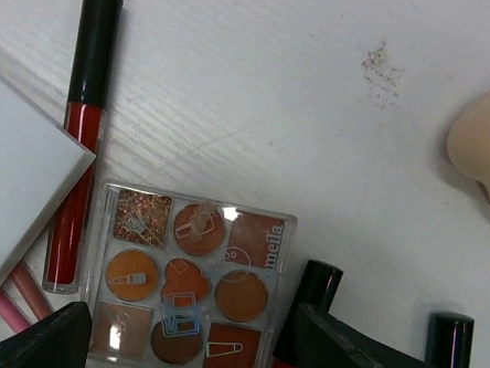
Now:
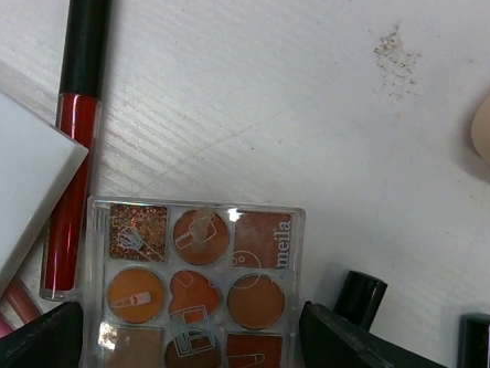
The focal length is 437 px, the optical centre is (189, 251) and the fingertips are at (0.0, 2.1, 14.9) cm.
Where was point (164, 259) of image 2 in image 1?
[163, 245]
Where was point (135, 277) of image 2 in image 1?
[133, 258]
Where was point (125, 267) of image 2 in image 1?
[126, 248]
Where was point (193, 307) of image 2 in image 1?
[183, 293]
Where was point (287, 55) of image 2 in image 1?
[281, 64]
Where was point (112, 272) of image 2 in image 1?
[113, 251]
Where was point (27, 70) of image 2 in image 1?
[39, 65]
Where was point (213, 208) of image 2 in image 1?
[214, 204]
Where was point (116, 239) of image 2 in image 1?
[121, 221]
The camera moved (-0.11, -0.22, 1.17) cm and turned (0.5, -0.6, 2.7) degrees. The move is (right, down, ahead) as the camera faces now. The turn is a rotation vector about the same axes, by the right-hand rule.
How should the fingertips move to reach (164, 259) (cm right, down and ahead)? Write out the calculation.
In image 1: (163, 245)
Lens distortion: small
Corrected for the turn = (163, 245) rotated by (-0.5, 0.6, -2.7) degrees = (167, 250)
Parallax in y = 250 - 259 = -9 px, too small to triangulate
Depth: about 14.2 cm
Right of the camera = (x - centre x) * depth / focal length = (164 - 189) * 14.2 / 437 = -0.8 cm
Down from the camera = (y - centre y) * depth / focal length = (259 - 251) * 14.2 / 437 = 0.3 cm
Offset = (right, down, depth) - fingertips = (-0.8, 0.3, 14.2) - (0.0, 2.1, 14.9) = (-0.8, -1.8, -0.7) cm
Between the fingers? maybe
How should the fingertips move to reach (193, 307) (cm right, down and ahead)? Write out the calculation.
In image 1: (183, 293)
Lens distortion: small
Corrected for the turn = (183, 293) rotated by (-0.5, 0.6, -2.7) degrees = (190, 297)
Parallax in y = 297 - 307 = -10 px
Pixels from centre = 297 - 251 = 46 px
Depth = (focal length * move down - pixels from centre * move ahead) / parallax = (437 * (-0.22) - 46 * 1.17) / (-10) = (-96.14 - 53.82) / (-10) = -149.96 / (-10) = 15.0 cm
Right of the camera = (x - centre x) * depth / focal length = (193 - 189) * 15.0 / 437 = 0.1 cm
Down from the camera = (y - centre y) * depth / focal length = (307 - 251) * 15.0 / 437 = 1.9 cm
Offset = (right, down, depth) - fingertips = (0.1, 1.9, 15.0) - (0.0, 2.1, 14.9) = (0.1, -0.2, 0.1) cm
Between the fingers? yes
